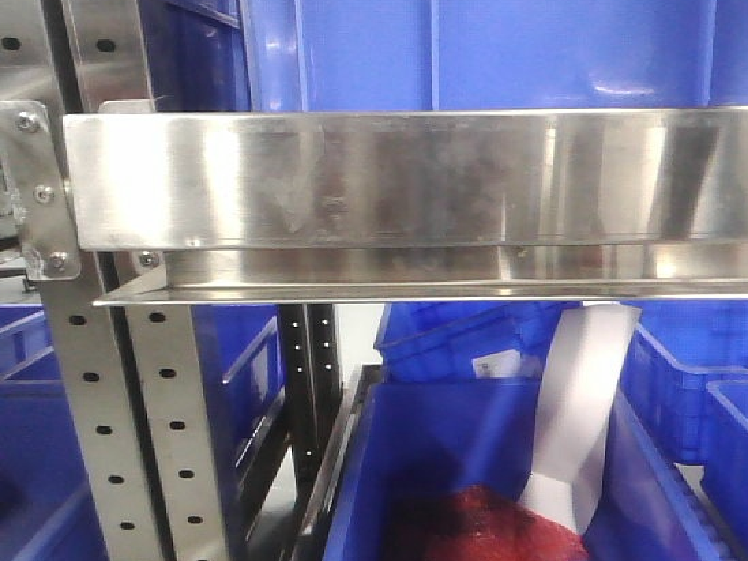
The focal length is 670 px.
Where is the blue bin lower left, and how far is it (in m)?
(47, 512), 0.988 m
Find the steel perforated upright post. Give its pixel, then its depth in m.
(177, 406), 0.551 m
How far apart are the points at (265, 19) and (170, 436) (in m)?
0.364
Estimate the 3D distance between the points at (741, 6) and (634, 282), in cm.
15.2
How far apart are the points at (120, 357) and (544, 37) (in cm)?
39.4
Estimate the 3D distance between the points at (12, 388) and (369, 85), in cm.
90.2
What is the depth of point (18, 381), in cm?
101.5
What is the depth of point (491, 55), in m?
0.344
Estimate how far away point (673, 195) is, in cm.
34.8
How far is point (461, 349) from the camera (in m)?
0.978
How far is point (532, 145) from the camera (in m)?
0.340
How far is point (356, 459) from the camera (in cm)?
78.2
